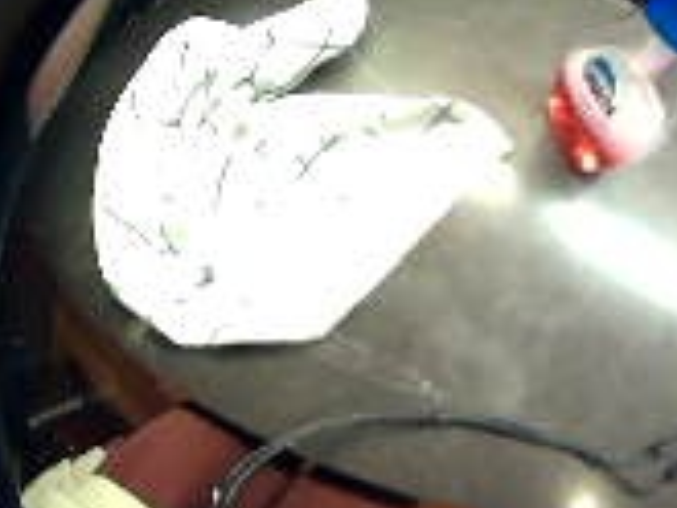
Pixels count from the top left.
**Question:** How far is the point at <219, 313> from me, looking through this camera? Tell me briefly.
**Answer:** From the lens, the point at <219, 313> is about 29.3 centimeters away.

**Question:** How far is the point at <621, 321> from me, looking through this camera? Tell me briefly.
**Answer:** From the lens, the point at <621, 321> is about 20.5 centimeters away.

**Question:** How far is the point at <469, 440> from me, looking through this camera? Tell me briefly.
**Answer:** From the lens, the point at <469, 440> is about 23.2 centimeters away.

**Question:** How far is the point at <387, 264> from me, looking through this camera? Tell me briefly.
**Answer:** From the lens, the point at <387, 264> is about 26.3 centimeters away.

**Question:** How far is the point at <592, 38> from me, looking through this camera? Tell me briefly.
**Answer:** From the lens, the point at <592, 38> is about 25.1 centimeters away.

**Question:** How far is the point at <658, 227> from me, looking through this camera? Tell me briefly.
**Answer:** From the lens, the point at <658, 227> is about 20.5 centimeters away.

